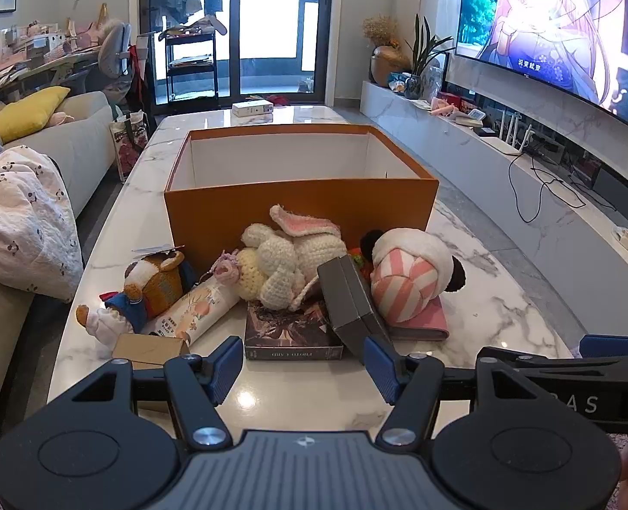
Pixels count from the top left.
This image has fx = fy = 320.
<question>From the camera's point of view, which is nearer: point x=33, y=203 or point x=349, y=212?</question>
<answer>point x=349, y=212</answer>
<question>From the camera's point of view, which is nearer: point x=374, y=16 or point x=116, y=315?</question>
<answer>point x=116, y=315</answer>
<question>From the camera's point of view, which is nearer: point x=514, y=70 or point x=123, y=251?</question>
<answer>point x=123, y=251</answer>
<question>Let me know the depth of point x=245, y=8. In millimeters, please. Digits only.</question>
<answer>2254</answer>
